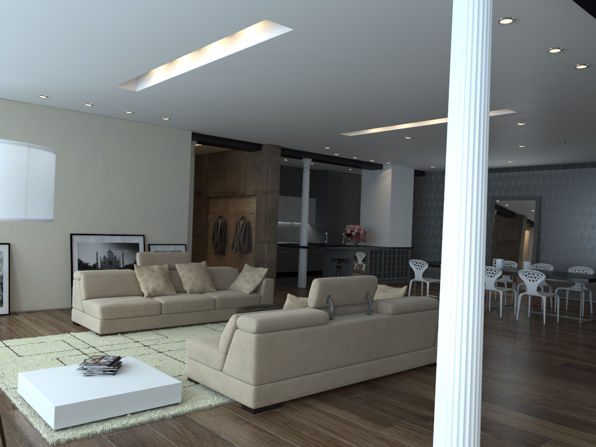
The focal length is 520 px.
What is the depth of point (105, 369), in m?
4.080
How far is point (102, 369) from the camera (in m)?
4.078
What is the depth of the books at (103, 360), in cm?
408.3
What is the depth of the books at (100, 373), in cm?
408.3
